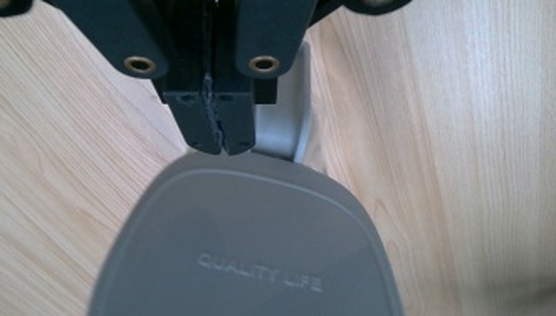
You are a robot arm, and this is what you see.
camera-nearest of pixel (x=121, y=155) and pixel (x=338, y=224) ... pixel (x=338, y=224)
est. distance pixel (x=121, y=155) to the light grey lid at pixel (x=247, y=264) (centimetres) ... 19
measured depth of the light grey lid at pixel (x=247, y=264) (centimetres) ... 10
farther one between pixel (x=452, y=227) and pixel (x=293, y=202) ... pixel (x=452, y=227)
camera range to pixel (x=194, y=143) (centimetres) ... 11
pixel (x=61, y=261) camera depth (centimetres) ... 34
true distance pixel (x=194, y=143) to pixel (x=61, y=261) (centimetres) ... 31
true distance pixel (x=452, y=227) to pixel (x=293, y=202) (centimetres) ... 21
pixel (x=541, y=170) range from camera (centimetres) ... 25
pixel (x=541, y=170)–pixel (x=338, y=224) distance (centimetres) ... 20
